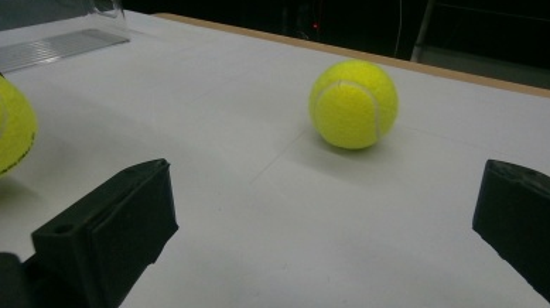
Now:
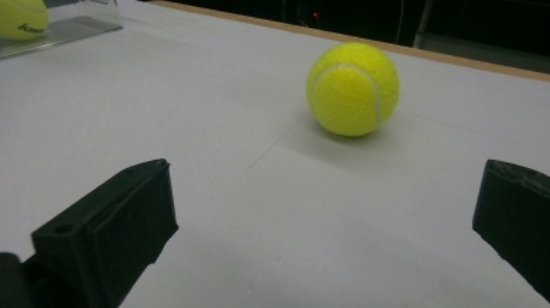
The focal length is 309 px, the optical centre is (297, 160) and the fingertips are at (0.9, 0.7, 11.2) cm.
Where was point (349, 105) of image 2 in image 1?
[350, 119]
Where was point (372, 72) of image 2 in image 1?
[372, 89]
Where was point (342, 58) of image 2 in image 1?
[344, 76]
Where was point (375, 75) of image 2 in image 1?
[375, 92]
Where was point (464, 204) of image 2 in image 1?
[461, 215]
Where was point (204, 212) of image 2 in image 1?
[209, 221]
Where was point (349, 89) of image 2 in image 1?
[351, 105]
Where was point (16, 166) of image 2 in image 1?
[30, 175]
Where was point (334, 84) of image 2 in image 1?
[336, 100]
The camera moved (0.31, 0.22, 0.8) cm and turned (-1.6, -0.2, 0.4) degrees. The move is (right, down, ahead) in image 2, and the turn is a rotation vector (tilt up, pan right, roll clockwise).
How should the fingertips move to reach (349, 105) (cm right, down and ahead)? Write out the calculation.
Same point in image 1: (350, 119)
Lens distortion: small
Corrected for the turn = (350, 119) rotated by (1.6, 0.2, -0.4) degrees = (351, 110)
Parallax in y = 110 − 105 = 5 px, too small to triangulate
Depth by eye ≈ 20.1 cm
Right of the camera = (x − centre x) × depth / focal length = (349 − 297) × 20.1 / 309 = 3.4 cm
Down from the camera = (y − centre y) × depth / focal length = (105 − 160) × 20.1 / 309 = -3.6 cm
From the fingertips = (right, down, depth) − fingertips = (3.4, -3.6, 20.1) − (0.9, 0.7, 11.2) = (2.5, -4.3, 8.9) cm
Would the fingertips close on that exact spot? no
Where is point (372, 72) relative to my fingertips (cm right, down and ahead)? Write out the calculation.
Same point in image 1: (372, 89)
Lens distortion: small
Corrected for the turn = (372, 89) rotated by (1.6, 0.2, -0.4) degrees = (373, 79)
Parallax in y = 79 − 72 = 7 px, too small to triangulate
Depth by eye ≈ 19.6 cm
Right of the camera = (x − centre x) × depth / focal length = (372 − 297) × 19.6 / 309 = 4.8 cm
Down from the camera = (y − centre y) × depth / focal length = (72 − 160) × 19.6 / 309 = -5.6 cm
From the fingertips = (right, down, depth) − fingertips = (4.8, -5.6, 19.6) − (0.9, 0.7, 11.2) = (3.9, -6.3, 8.4) cm
Would the fingertips close on that exact spot? no
